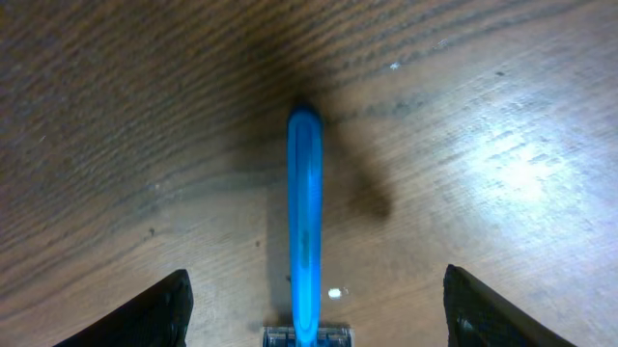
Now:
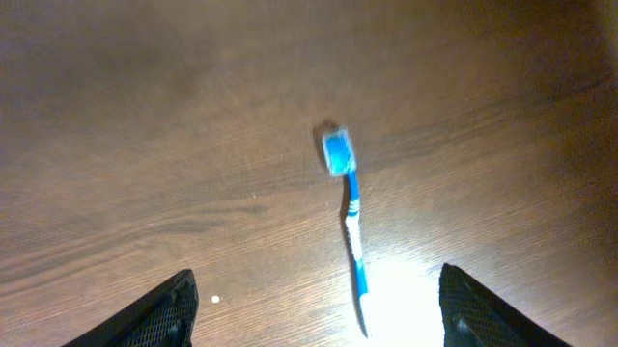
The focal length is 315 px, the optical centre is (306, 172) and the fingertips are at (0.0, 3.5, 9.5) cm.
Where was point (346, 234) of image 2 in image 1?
out of view
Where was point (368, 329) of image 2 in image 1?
out of view
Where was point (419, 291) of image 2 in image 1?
out of view
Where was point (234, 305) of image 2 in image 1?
[371, 296]
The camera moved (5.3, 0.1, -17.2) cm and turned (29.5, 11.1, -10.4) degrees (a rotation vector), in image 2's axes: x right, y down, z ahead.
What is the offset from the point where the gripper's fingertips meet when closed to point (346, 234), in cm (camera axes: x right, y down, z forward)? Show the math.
In image 1: out of view, so can't triangulate
Estimated depth ≈ 27.8 cm
Right of the camera = (x - centre x) × depth / focal length = (346 - 306) × 27.8 / 315 = 3.5 cm
Down from the camera = (y - centre y) × depth / focal length = (234 - 172) × 27.8 / 315 = 5.5 cm
Offset = (right, down, depth) - fingertips = (3.5, 5.5, 27.8) - (0.0, 3.5, 9.5) = (3.5, 2.0, 18.3) cm
Between the fingers? no
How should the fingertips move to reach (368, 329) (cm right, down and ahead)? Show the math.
In image 1: out of view, so can't triangulate
Estimated depth ≈ 27.2 cm
Right of the camera ≈ 5.4 cm
Down from the camera ≈ 13.7 cm
Offset = (right, down, depth) - fingertips = (5.4, 13.7, 27.2) - (0.0, 3.5, 9.5) = (5.4, 10.2, 17.7) cm
Between the fingers? no
